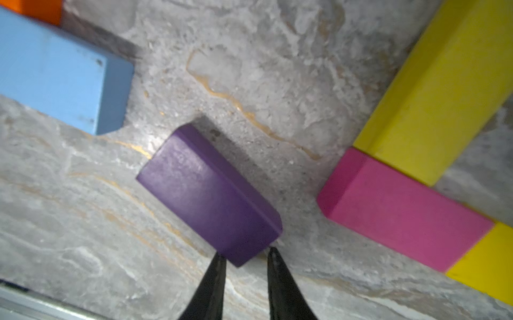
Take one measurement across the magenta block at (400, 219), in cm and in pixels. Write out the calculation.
Real size: about 2.8 cm
Edge pixels: (386, 246), (420, 183)
Apparent size = sqrt((420 - 386)^2 + (246 - 183)^2) = 72 px
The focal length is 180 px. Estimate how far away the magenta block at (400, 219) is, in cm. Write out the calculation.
Depth = focal length * real size / apparent size = 180 * 2.8 / 72 = 7.0 cm
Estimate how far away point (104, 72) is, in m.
0.063
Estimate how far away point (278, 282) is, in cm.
7.1
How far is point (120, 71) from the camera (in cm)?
6.9
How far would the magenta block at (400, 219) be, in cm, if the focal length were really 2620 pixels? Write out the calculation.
Depth = focal length * real size / apparent size = 2620 * 2.8 / 72 = 101.9 cm
